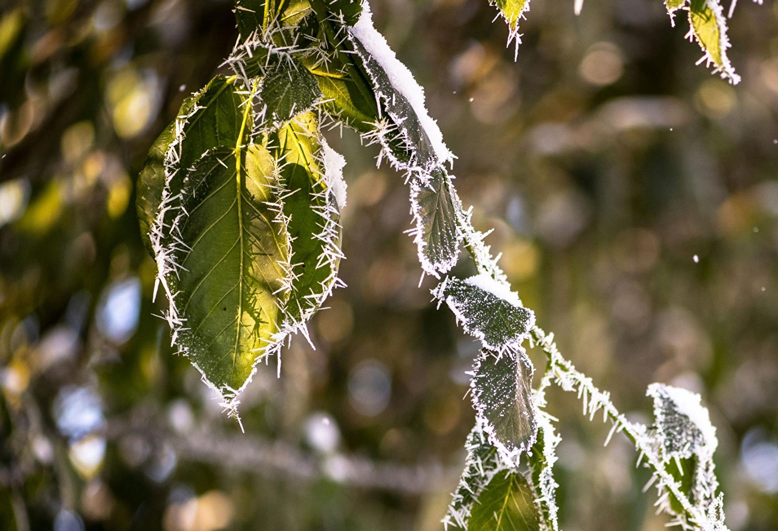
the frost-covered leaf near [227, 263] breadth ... 32 mm.
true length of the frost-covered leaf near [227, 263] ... 60 mm.
